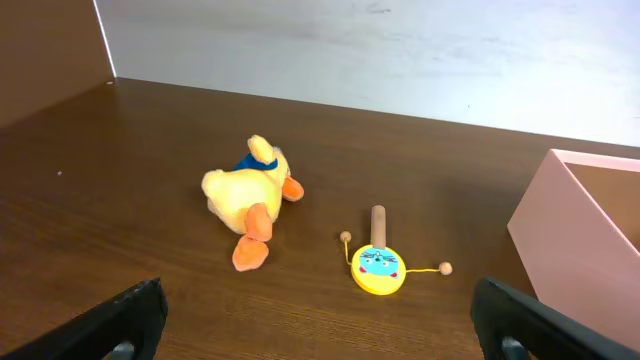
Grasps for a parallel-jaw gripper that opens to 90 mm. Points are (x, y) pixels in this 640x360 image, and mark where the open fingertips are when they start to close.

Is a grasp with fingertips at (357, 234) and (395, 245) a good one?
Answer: Yes

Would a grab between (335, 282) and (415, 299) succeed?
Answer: No

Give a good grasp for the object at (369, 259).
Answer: [[342, 255], [415, 272]]

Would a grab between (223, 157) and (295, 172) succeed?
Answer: Yes

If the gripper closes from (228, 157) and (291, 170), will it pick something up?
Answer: Yes

